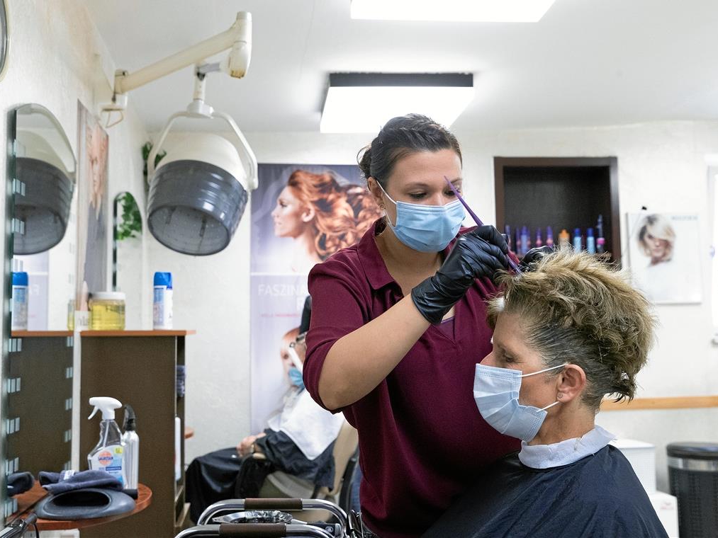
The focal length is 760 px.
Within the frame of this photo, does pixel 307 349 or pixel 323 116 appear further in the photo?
pixel 323 116

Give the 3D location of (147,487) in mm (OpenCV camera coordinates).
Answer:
(-713, 736, 2550)

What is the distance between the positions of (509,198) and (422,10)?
2.57 meters

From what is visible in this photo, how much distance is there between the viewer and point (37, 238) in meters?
2.18

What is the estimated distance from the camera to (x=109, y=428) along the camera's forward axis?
7.86 feet

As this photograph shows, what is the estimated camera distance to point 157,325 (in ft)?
10.0

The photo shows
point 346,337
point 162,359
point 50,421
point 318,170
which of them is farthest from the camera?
point 318,170

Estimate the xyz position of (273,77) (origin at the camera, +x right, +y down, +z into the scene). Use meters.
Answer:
(-0.45, -1.01, 4.00)

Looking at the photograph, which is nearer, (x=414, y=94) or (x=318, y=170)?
(x=414, y=94)

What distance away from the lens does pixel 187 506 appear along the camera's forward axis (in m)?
3.50

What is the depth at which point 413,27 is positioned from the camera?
3339 mm

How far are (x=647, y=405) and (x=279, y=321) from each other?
251cm

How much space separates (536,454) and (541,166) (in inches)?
160

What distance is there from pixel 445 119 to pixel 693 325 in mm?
2271

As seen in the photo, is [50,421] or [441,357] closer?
[441,357]

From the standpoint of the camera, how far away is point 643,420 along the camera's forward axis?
5067 millimetres

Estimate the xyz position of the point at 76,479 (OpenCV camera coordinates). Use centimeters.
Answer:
(-73, 55, 197)

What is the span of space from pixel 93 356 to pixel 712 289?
4.21 m

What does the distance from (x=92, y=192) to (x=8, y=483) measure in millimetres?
1408

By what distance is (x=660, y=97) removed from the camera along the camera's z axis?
15.1 feet

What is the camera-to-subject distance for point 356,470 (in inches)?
149

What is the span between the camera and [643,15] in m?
3.31

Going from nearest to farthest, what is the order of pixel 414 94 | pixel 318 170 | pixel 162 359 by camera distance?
pixel 162 359 < pixel 414 94 < pixel 318 170
